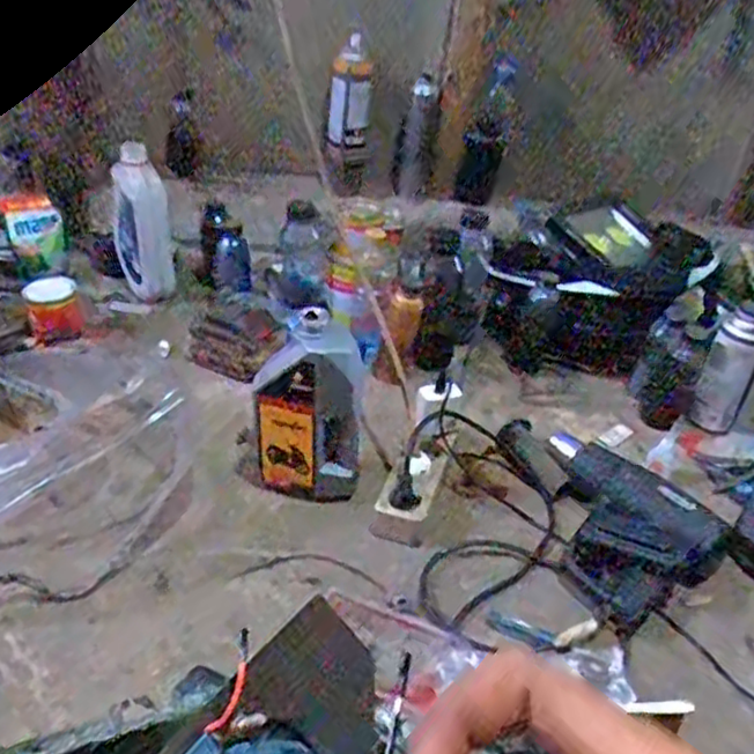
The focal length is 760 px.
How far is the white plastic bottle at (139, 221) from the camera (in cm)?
120.2
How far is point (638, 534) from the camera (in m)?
0.797
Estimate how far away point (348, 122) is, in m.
1.232
